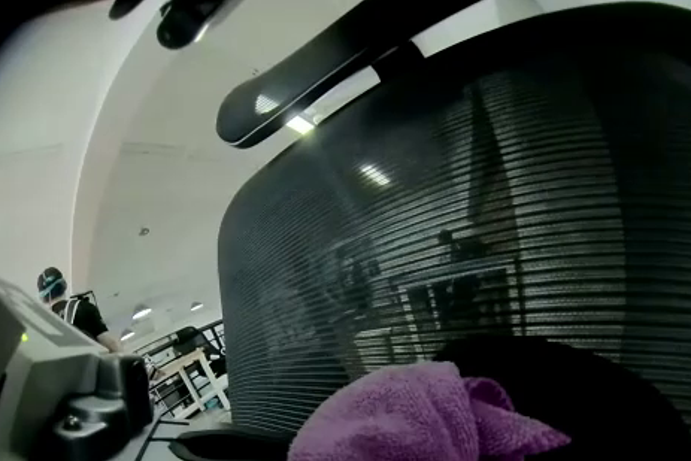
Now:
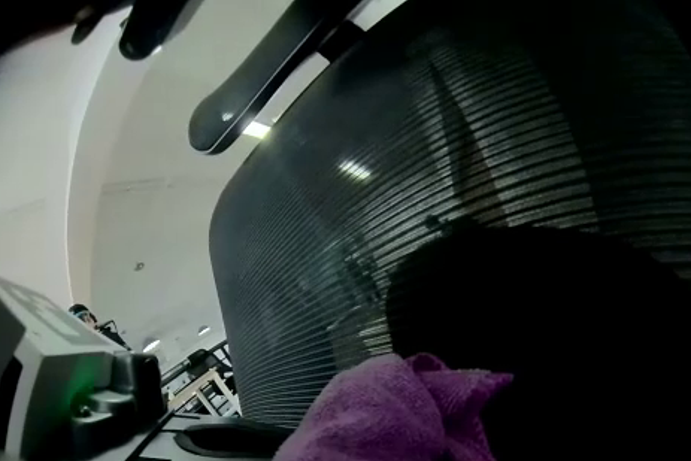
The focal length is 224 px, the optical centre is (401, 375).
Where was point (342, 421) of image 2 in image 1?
moved
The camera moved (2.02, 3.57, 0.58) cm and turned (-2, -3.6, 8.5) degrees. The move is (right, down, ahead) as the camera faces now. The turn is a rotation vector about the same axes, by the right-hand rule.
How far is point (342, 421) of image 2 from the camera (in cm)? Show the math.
Same point in image 1: it moved, so can't triangulate
Depth ≈ 7.2 cm
